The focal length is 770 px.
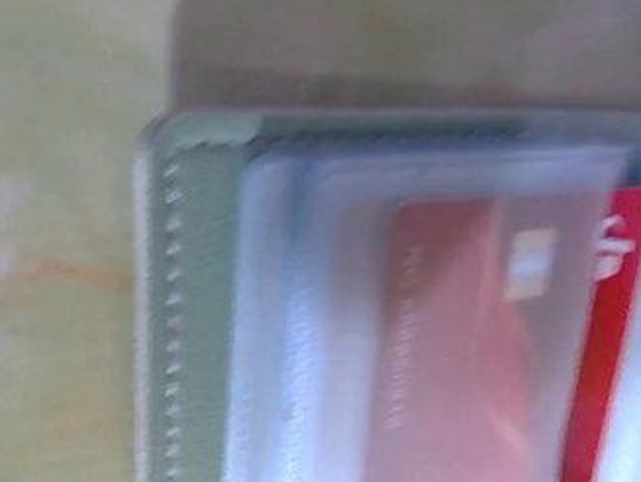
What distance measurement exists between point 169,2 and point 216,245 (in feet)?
0.091

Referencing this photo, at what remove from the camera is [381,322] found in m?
0.102

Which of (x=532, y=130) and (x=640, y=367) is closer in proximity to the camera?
(x=532, y=130)

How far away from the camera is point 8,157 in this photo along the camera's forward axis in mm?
83

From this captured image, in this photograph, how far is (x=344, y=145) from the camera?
0.095 metres

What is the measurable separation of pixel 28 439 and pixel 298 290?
37mm

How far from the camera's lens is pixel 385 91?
0.342 feet

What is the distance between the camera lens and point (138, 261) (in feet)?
0.307

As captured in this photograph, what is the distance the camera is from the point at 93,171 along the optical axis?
88 mm

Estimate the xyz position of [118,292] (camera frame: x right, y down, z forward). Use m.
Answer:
(-0.024, 0.006, 0.094)

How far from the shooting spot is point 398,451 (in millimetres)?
110

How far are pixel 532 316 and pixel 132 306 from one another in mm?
60

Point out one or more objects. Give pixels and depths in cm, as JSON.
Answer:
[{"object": "red card", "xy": [487, 381], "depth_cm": 11.6}]

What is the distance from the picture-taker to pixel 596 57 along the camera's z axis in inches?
4.79

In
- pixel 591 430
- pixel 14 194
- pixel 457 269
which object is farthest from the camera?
pixel 591 430

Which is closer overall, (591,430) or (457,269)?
(457,269)

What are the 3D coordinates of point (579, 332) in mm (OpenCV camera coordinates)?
(42, 15, 124)
